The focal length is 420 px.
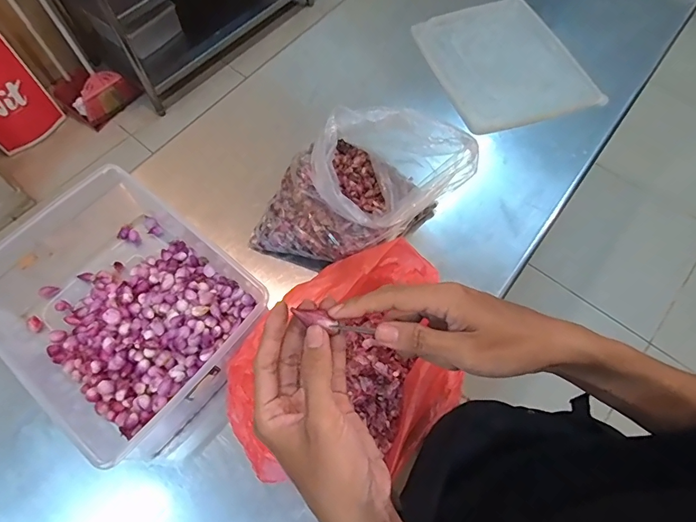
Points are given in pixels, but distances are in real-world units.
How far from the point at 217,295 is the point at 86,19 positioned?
70.81 inches

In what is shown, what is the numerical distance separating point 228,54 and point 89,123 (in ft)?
2.311

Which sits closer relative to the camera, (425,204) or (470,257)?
(425,204)

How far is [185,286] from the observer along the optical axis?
62.9cm

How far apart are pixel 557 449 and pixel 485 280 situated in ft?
0.968

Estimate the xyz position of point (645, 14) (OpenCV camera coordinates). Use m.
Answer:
(0.788, -0.655, 1.152)

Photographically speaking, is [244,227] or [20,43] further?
[20,43]

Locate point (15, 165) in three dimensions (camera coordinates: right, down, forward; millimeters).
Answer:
(-1388, -396, 1697)

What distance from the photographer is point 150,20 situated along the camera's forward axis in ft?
5.569

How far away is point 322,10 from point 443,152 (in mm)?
1947

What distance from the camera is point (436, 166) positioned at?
66.2cm

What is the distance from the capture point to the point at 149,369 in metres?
0.596

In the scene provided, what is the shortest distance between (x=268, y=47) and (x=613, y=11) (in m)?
1.494

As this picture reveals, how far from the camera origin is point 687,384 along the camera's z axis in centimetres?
32.1

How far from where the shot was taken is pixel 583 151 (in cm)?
80.2

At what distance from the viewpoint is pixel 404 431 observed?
52.0 cm

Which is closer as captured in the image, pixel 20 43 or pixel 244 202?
pixel 244 202

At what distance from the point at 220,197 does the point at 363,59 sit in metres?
0.493

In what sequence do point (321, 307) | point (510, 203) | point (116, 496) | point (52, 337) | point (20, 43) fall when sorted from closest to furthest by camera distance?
point (321, 307) < point (116, 496) < point (52, 337) < point (510, 203) < point (20, 43)

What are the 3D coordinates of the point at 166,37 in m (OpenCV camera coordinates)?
(-0.774, -0.951, 1.762)

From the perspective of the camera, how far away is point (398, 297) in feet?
0.967

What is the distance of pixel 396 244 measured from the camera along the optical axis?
60.9cm

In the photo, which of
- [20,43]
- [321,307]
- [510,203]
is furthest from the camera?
[20,43]
